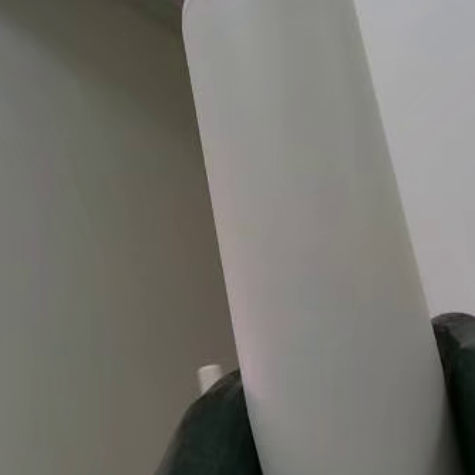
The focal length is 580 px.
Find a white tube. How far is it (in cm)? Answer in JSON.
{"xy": [340, 364], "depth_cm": 6.8}
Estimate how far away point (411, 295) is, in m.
0.074
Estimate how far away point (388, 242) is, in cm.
7.4
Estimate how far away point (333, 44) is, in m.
0.076
